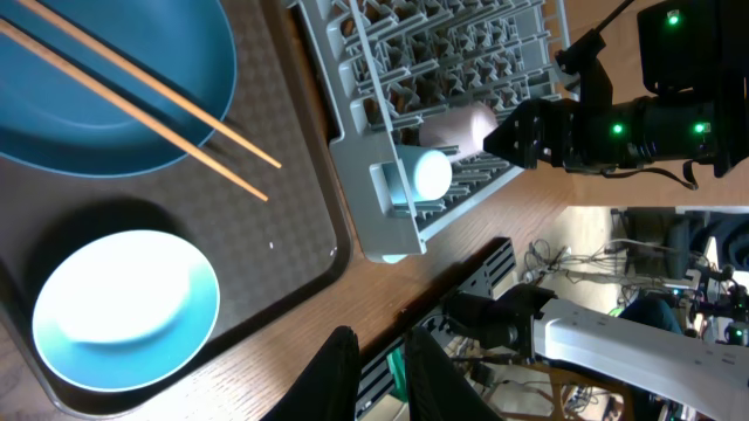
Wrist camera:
From the wrist camera, does the dark-blue plate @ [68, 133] show up left or right of the gripper? Answer in JSON.

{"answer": "left"}

Robot, how far forward along the approach axis is the dark-blue plate from your fingertips? (Unit: inches) Answer in JSON.

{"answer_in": 8.5}

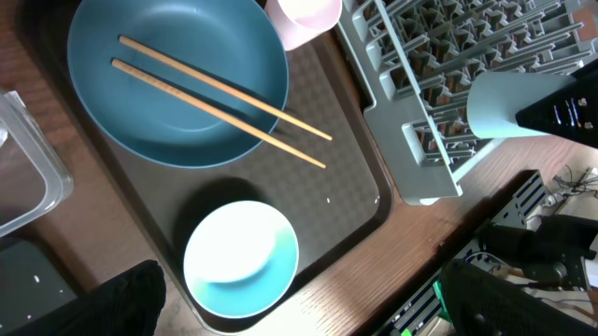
From the wrist camera, does the dark-blue plate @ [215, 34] show up left or right of the gripper? Answer in JSON.

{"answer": "left"}

Robot, how far forward along the approach axis is the dark-blue plate from your fingertips? (Unit: inches) Answer in JSON.

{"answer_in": 12.2}

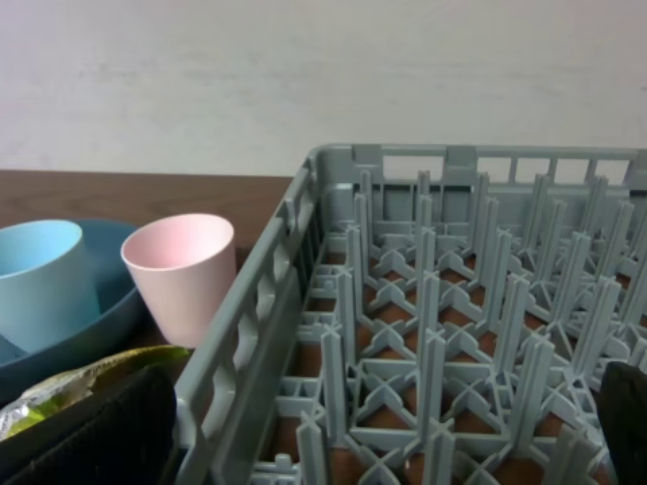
From the wrist camera, does the dark-blue plate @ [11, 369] show up left or right of the gripper? Answer in JSON.

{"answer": "left"}

Robot, how far forward along the approach axis is the dark-blue plate from your fingertips? (Unit: inches) Answer in JSON.

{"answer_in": 5.1}

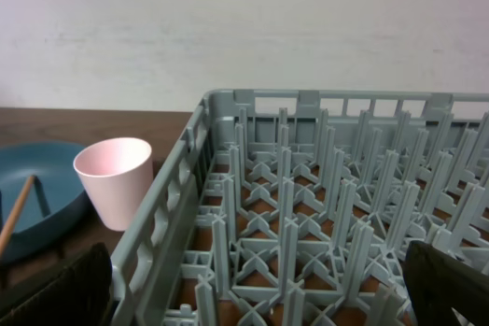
From the wrist camera, does the wooden chopstick @ [14, 215] show up left or right of the gripper? Answer in JSON.

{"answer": "left"}

Robot, how far forward along the approach axis is the wooden chopstick @ [14, 215] from your fingertips? (Unit: inches) Answer in JSON.

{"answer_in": 7.6}

